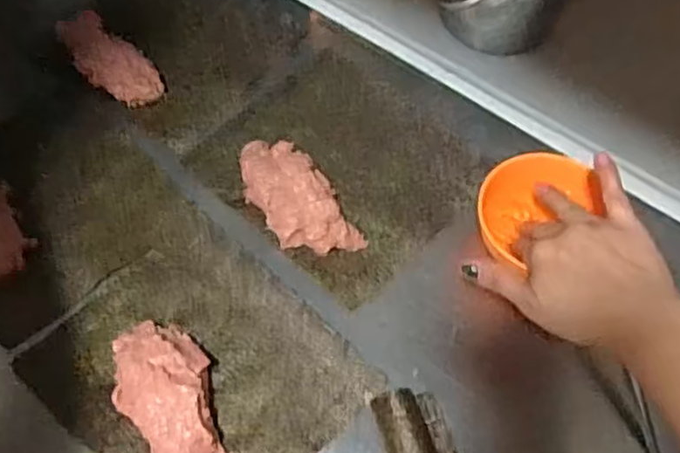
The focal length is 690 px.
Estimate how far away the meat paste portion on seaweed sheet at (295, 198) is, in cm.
55.0
